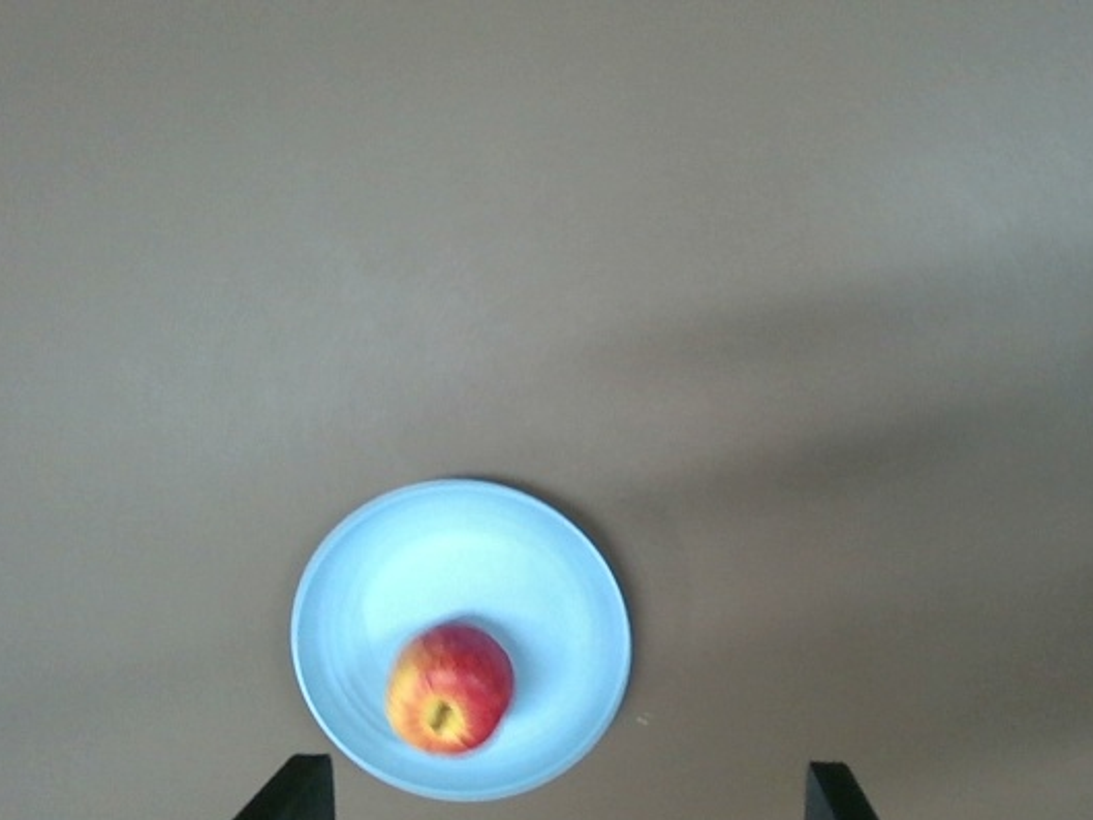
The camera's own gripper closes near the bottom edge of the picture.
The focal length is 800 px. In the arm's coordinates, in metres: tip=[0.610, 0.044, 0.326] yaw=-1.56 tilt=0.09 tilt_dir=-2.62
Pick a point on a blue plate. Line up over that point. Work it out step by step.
Blue plate: pixel (484, 556)
Going straight down, the gripper lands at: (582, 519)
Error right in the image ~ -0.059 m
Error up in the image ~ -0.019 m
Image right, in the arm's axes = (cos(yaw), sin(yaw)) = (cos(-1.56), sin(-1.56)) = (0.011, -1.000)
Image up, in the arm's axes = (-sin(yaw), cos(yaw)) = (1.000, 0.011)
Move = error right * image right + error up * image up = -0.059 * (0.011, -1.000) + (-0.019) * (1.000, 0.011) = (-0.020, 0.059) m
New position = tip + move = (0.610, 0.044) + (-0.020, 0.059) = (0.590, 0.103) m
Length of the move = sqrt((-0.020)**2 + 0.059**2) = 0.062 m
Lined up before the move (within 0.02 m)? 0.062 >= 0.02, so no
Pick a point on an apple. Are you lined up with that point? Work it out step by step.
Apple: pixel (453, 676)
Going straight down, the gripper lands at: (582, 519)
Error right in the image ~ -0.072 m
Error up in the image ~ -0.074 m
Image right, in the arm's axes = (cos(yaw), sin(yaw)) = (cos(-1.56), sin(-1.56)) = (0.011, -1.000)
Image up, in the arm's axes = (-sin(yaw), cos(yaw)) = (1.000, 0.011)
Move = error right * image right + error up * image up = -0.072 * (0.011, -1.000) + (-0.074) * (1.000, 0.011) = (-0.075, 0.071) m
New position = tip + move = (0.610, 0.044) + (-0.075, 0.071) = (0.535, 0.115) m
Length of the move = sqrt((-0.075)**2 + 0.071**2) = 0.103 m
Lined up (within 0.02 m)? 0.103 >= 0.02, so no
